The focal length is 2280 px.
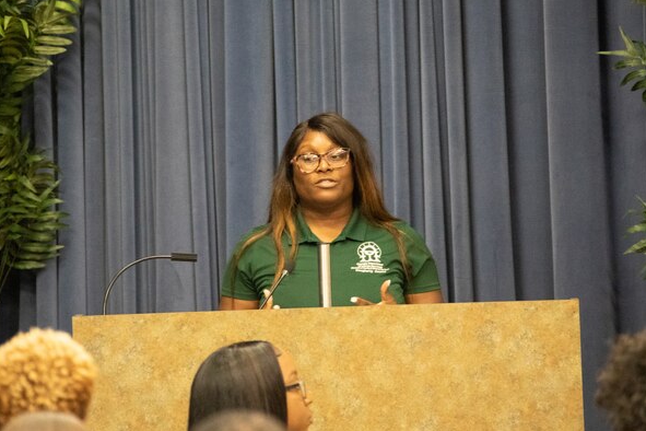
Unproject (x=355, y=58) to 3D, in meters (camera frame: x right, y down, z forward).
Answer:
(0.17, -0.79, 11.52)

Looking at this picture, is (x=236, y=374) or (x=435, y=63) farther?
(x=435, y=63)

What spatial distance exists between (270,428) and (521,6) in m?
8.33

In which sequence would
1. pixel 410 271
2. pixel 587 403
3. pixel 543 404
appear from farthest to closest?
pixel 587 403
pixel 410 271
pixel 543 404

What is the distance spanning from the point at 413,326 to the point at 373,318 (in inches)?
4.8

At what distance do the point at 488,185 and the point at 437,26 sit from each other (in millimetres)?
887

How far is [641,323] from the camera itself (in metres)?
10.7

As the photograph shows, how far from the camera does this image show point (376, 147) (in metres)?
11.5

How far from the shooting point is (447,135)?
11363 millimetres

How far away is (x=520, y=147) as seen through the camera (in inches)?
446

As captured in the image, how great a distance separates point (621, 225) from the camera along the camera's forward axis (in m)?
11.1

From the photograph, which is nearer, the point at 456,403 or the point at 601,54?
the point at 456,403

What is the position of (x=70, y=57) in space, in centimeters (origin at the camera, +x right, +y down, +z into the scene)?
(-131, -82, 1180)

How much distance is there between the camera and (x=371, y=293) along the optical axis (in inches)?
317

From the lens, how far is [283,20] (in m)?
11.7

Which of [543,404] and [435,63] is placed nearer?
[543,404]

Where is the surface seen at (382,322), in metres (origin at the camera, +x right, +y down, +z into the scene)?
(0.17, 0.31, 6.74)

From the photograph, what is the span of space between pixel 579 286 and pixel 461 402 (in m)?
4.24

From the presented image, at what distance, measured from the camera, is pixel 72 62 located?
11.8 meters

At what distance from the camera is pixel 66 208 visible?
11737 millimetres

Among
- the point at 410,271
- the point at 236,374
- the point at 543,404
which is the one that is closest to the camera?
the point at 236,374

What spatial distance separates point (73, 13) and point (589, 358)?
311 cm

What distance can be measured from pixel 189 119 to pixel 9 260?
1.18 meters
